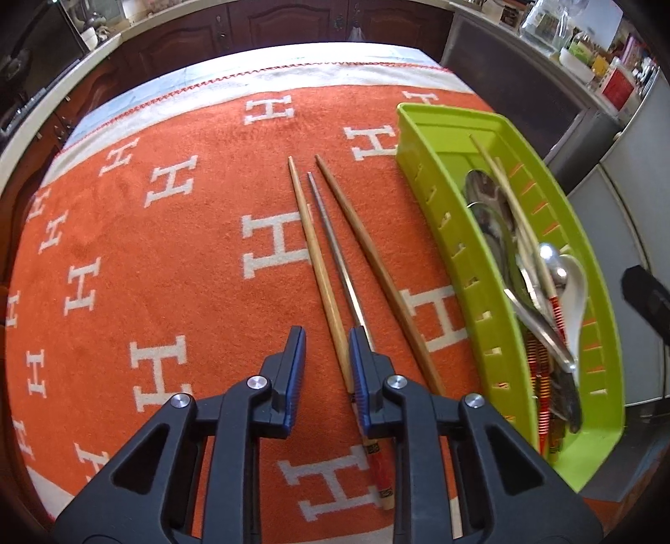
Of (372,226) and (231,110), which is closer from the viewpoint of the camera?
(372,226)

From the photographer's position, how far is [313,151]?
19.1 centimetres

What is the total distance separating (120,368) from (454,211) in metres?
0.227

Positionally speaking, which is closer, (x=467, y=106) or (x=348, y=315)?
(x=348, y=315)

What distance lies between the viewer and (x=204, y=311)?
0.450 ft

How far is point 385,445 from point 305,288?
100mm

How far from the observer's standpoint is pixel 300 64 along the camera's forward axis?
0.866 ft

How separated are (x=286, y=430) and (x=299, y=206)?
13.3 cm

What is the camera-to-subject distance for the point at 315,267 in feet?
0.486

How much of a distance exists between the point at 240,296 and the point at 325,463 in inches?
4.17

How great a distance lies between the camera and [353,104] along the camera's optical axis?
223 mm

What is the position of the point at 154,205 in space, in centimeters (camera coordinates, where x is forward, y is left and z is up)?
(16.6, 13.6, 4.6)

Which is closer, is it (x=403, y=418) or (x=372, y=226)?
(x=403, y=418)

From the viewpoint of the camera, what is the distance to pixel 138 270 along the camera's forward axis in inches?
5.70

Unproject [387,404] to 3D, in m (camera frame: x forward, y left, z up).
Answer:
(0.073, -0.019, -0.046)

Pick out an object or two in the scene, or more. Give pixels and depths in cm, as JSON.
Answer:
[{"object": "pale wooden chopstick", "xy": [318, 260], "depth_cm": 14.8}, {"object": "darker wooden chopstick", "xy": [377, 263], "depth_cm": 15.0}, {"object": "orange cloth", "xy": [167, 260], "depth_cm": 14.9}]

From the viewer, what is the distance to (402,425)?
0.062 m

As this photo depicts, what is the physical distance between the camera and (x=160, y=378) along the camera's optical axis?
118mm
